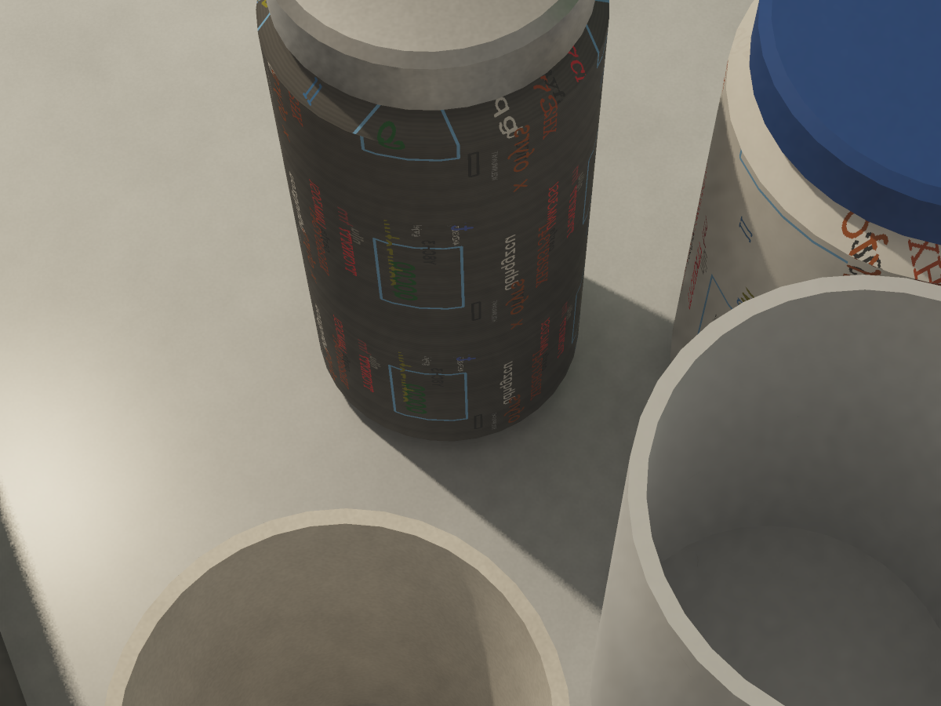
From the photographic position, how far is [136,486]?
38.2cm

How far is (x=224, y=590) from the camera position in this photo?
0.30 m

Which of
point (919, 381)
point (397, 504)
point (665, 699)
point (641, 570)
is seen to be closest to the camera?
point (641, 570)

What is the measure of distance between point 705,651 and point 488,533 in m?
0.13

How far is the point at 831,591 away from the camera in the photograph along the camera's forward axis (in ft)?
1.19

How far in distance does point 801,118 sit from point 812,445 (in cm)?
8.6

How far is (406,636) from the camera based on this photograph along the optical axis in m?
0.32

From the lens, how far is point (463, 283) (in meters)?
0.32

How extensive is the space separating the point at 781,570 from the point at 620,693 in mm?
76

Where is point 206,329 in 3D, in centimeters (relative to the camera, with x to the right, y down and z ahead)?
(-6.6, -0.6, 40.2)

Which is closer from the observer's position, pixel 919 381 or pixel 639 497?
pixel 639 497

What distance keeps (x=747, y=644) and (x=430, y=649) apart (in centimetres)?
7.8

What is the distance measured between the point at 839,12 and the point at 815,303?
0.05m

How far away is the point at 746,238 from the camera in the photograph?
30.4cm

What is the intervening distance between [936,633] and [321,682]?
5.40 inches

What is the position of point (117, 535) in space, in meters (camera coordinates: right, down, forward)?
(-0.083, 0.043, 0.376)

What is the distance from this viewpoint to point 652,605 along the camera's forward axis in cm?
25.4

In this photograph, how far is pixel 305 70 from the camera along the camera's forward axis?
279mm

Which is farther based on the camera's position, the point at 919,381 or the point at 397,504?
the point at 397,504

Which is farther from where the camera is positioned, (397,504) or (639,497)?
(397,504)

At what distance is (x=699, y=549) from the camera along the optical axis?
368 mm

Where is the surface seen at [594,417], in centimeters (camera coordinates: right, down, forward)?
(3.0, 1.6, 38.9)

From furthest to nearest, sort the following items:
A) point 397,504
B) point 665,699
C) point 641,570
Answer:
point 397,504, point 665,699, point 641,570
